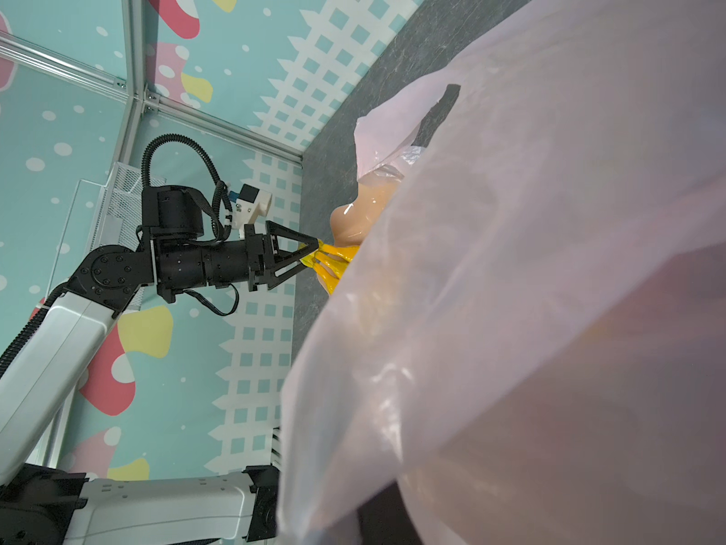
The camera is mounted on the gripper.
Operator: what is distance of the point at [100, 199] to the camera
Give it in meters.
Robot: 0.636 m.
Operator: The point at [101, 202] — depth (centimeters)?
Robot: The camera is 62.8 cm from the point at [101, 202].
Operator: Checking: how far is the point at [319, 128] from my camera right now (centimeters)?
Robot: It's roughly 84.7 cm from the lens.
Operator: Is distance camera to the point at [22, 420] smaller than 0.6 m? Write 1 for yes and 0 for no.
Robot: 1
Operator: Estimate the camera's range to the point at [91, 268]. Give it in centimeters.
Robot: Roughly 34.2 cm.
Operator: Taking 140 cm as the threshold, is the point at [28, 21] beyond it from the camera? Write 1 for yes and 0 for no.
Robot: 0
